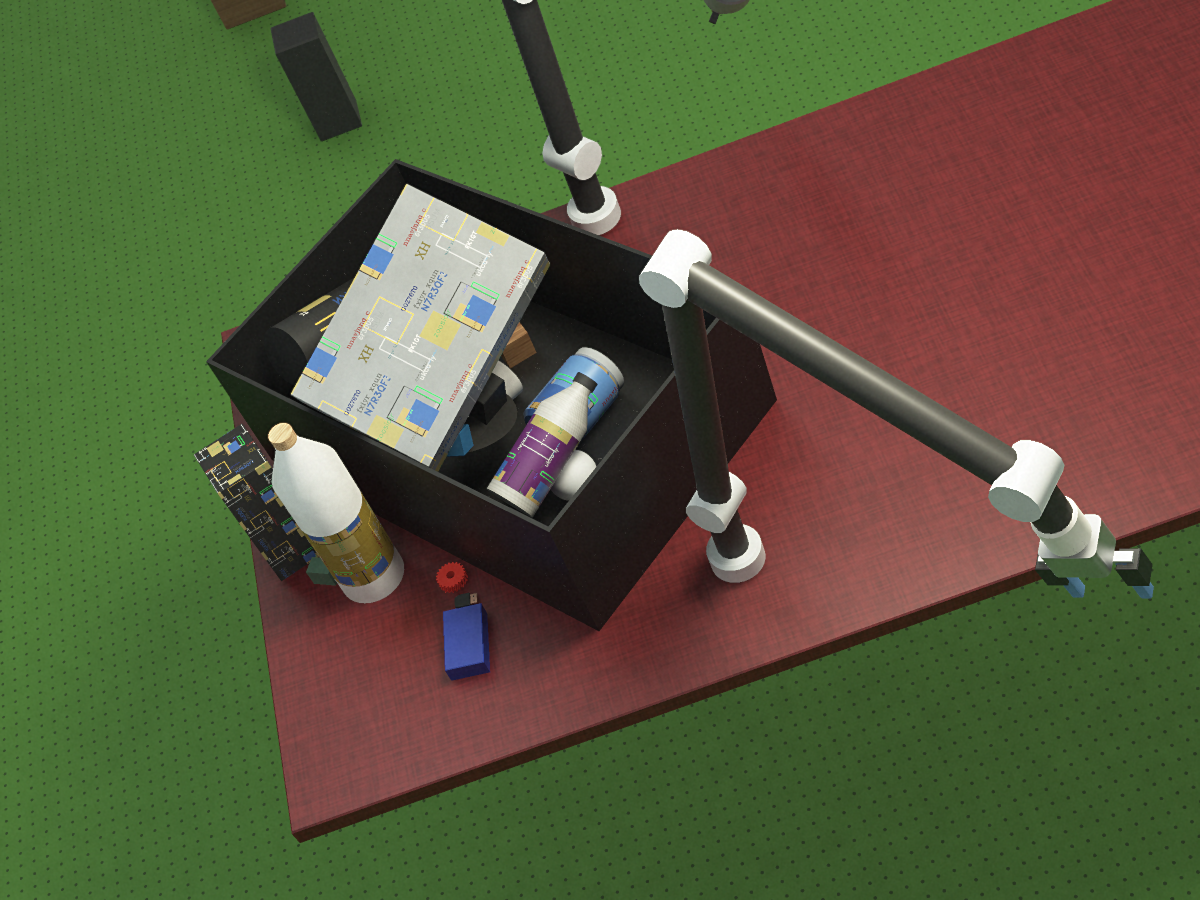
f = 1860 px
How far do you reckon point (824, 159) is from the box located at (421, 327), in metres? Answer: 0.72
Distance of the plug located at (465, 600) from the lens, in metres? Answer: 2.38
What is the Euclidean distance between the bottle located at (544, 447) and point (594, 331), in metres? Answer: 0.33
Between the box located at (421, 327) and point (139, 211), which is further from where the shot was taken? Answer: point (139, 211)
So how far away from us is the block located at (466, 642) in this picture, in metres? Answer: 2.31
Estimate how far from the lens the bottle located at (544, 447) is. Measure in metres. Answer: 2.33
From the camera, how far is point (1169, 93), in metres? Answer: 2.59
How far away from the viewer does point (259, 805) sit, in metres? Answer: 3.36
